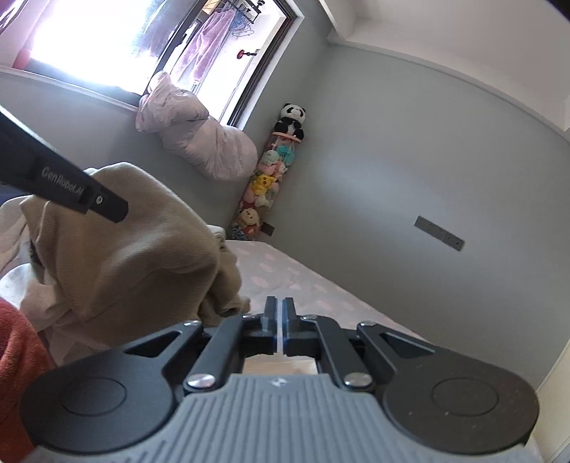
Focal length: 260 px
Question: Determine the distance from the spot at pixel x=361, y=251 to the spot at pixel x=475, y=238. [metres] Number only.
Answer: 0.945

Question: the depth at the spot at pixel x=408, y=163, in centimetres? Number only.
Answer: 190.9

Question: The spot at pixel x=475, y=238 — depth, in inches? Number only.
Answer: 65.0

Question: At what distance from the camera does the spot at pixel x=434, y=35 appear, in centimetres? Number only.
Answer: 162.0

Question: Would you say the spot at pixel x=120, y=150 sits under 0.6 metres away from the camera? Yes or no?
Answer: no

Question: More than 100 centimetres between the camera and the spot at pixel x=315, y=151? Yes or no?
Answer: yes

